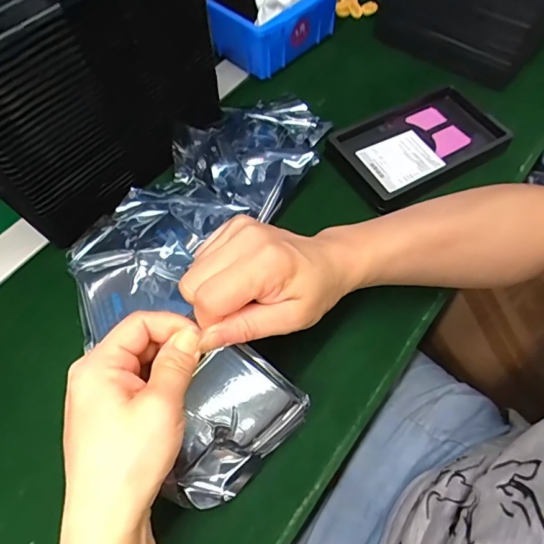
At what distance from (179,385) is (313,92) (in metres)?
0.458

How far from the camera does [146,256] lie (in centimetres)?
36.6

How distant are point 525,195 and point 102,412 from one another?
0.324 metres

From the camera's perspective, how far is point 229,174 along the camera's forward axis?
1.258 feet

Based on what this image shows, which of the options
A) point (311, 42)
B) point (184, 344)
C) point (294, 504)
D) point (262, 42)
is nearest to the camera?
point (184, 344)

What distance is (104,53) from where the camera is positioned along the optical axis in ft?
1.041

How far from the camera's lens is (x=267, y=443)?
0.282 meters

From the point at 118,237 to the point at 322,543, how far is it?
0.404 meters

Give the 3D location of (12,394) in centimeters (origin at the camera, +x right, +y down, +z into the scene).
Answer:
(-19.4, 9.2, 33.2)

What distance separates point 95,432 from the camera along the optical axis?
0.705 ft

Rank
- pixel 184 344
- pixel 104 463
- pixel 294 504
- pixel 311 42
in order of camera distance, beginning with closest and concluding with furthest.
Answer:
pixel 104 463 → pixel 184 344 → pixel 294 504 → pixel 311 42

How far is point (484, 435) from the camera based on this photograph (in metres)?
0.496

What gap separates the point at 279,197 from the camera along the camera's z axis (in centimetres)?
41.7

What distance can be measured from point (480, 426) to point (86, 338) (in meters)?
0.438

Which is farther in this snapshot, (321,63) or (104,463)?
(321,63)

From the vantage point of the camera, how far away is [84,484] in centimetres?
20.9

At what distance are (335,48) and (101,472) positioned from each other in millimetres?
541

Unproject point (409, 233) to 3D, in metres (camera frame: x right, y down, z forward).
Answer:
(0.096, -0.027, 0.309)

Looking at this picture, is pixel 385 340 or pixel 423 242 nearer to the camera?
pixel 423 242

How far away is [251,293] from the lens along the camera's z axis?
0.237m

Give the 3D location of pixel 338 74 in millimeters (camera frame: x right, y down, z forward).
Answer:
(83, -248, 557)

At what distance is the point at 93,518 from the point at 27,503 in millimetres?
129

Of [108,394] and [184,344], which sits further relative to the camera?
[184,344]
